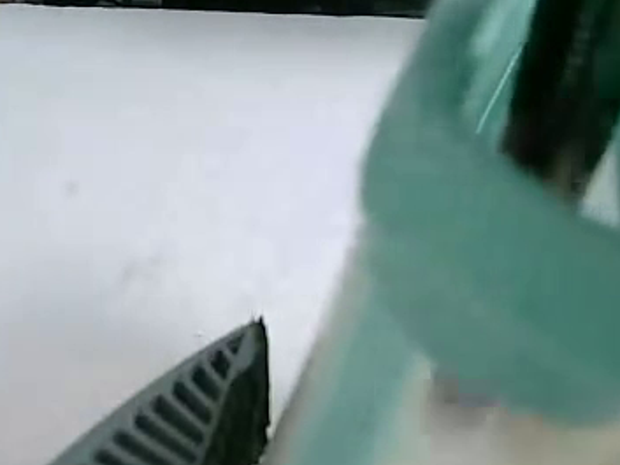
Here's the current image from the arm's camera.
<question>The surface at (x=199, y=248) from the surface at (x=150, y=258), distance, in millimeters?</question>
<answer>21</answer>
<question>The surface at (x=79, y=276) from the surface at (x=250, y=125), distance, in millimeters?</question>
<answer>122</answer>
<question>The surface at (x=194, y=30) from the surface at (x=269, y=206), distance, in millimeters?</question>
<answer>154</answer>
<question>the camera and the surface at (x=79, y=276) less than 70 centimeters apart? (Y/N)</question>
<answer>Y</answer>
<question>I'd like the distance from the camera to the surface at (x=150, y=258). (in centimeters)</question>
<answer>33.1</answer>
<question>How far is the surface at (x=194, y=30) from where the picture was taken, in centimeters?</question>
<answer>45.8</answer>
